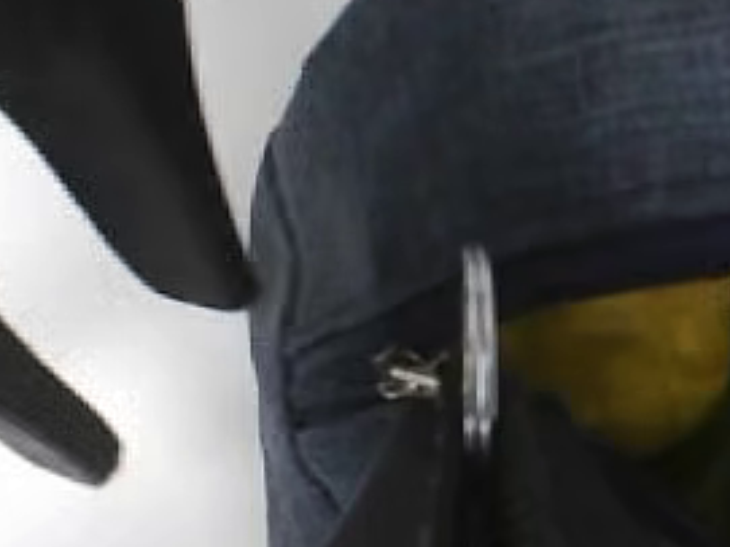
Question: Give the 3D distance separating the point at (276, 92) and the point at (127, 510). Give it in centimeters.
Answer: About 10.4 cm

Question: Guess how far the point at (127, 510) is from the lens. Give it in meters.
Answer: About 0.295 m

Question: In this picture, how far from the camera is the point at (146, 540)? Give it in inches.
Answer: About 11.5 in

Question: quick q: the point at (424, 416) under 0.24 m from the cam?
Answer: Yes

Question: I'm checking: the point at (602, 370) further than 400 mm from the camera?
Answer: No

